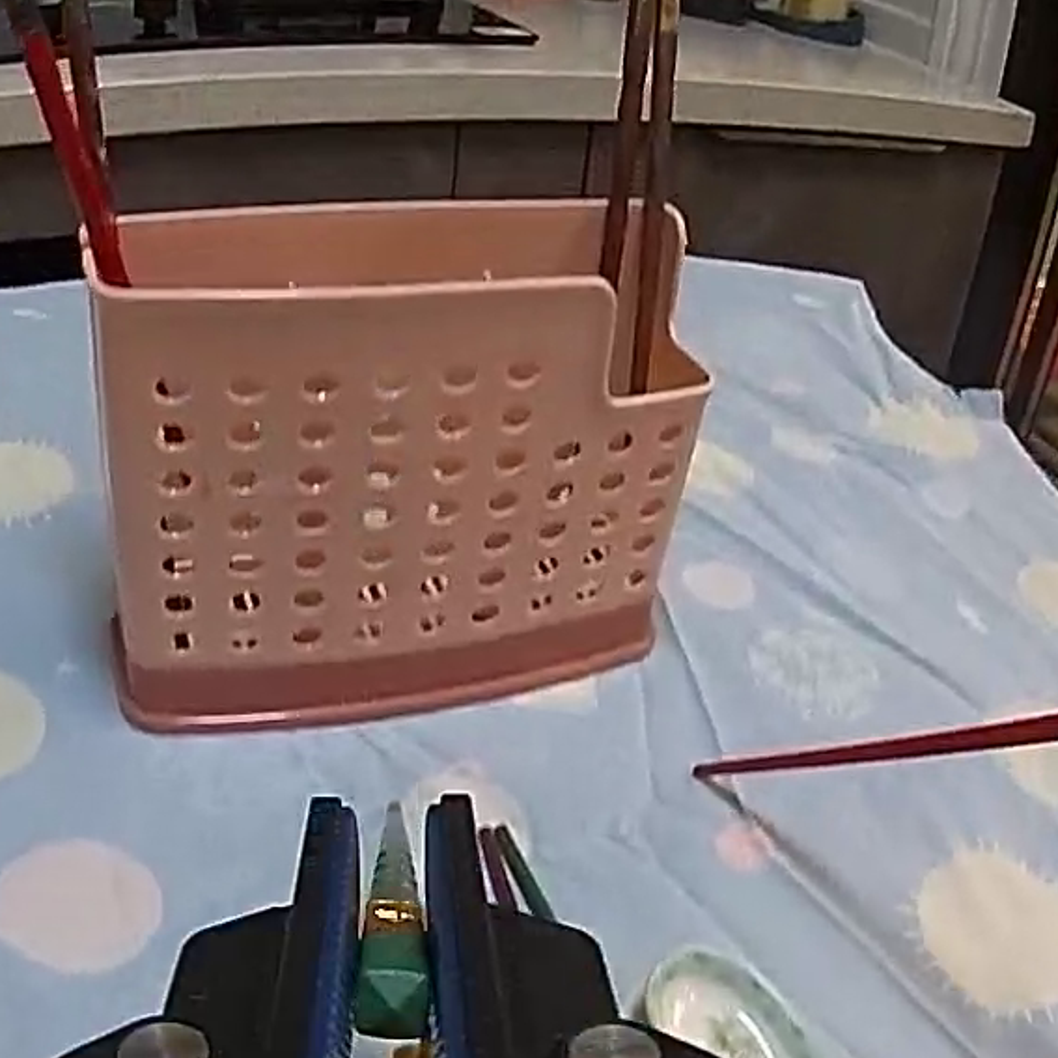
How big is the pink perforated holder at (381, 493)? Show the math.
Actual size ≈ 16.0 cm
Opposite edges: (391, 203), (421, 708)
Apparent size = √((421 - 391)² + (708 - 203)²) = 506 px
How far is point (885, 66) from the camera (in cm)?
111.3
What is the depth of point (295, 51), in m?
0.888
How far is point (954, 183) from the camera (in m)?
1.064
